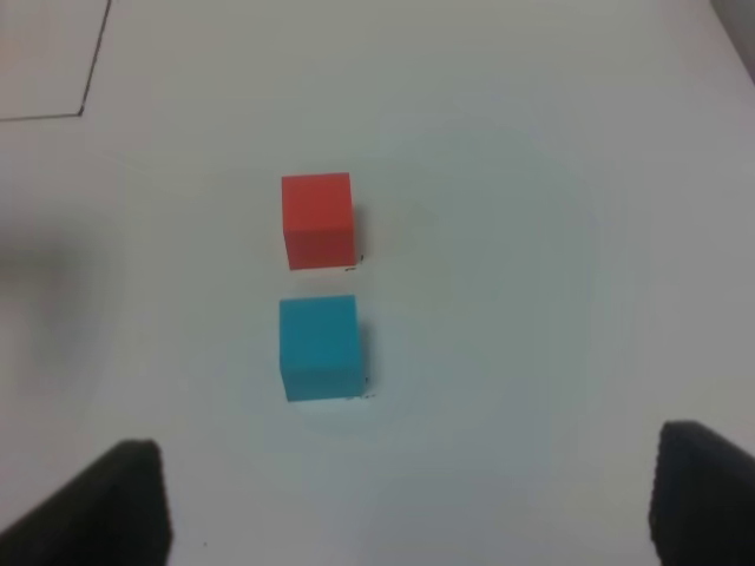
Question: Report the depth value at the blue block seen at (x=321, y=348).
Answer: 14.1 inches.

Question: depth from camera for the red block seen at (x=319, y=217)
Answer: 15.9 inches.

Question: Determine the physical width of the red block seen at (x=319, y=217).
Answer: 1.6 inches.

Question: Would a ruler show the blue block seen at (x=321, y=348) as wider than 0.9 inches? True or false?
Answer: True.

